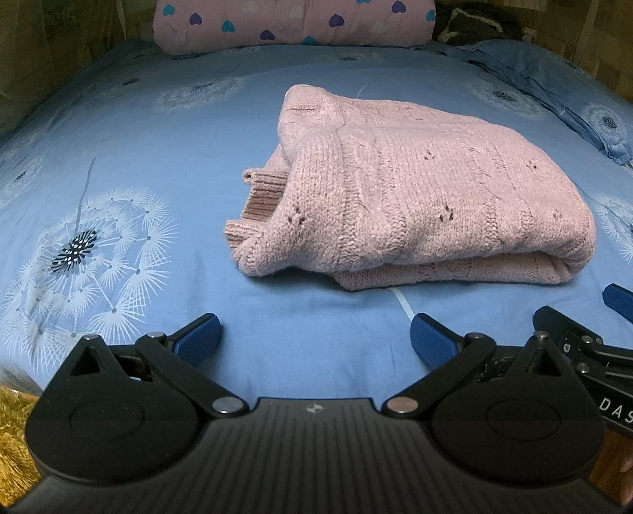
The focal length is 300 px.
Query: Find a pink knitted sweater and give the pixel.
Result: 415,197
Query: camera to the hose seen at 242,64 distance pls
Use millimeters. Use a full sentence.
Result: There isn't a hose in this view.
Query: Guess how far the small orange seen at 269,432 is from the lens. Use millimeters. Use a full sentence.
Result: I can't answer that: there isn't a small orange in the photo.
